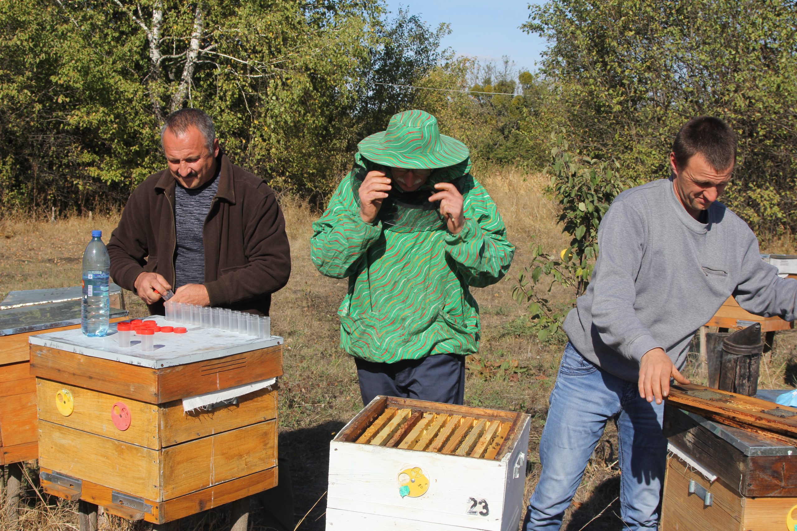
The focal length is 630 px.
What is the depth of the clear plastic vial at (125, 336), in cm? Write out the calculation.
Endpoints: (123, 321), (125, 347)
Real span ~ 9.8 cm
Span in pixels = sqrt((125 - 123)**2 + (347 - 321)**2) = 26 px
Depth = focal length * real span / span in pixels = 630 * 9.8 / 26 = 237.5 cm
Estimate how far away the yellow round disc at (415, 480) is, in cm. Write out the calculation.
Endpoints: (398, 481), (429, 482)
Real span ~ 9.9 cm
Span in pixels = sqrt((429 - 398)**2 + (482 - 481)**2) = 31 px
Depth = focal length * real span / span in pixels = 630 * 9.9 / 31 = 201.2 cm
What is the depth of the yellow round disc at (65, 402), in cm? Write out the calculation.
Endpoints: (64, 388), (64, 416)
Real span ~ 10.8 cm
Span in pixels = 416 - 388 = 28 px
Depth = focal length * real span / span in pixels = 630 * 10.8 / 28 = 243.0 cm
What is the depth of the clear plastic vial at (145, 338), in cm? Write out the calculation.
Endpoints: (144, 328), (144, 351)
Real span ~ 8.7 cm
Span in pixels = 351 - 328 = 23 px
Depth = focal length * real span / span in pixels = 630 * 8.7 / 23 = 238.3 cm
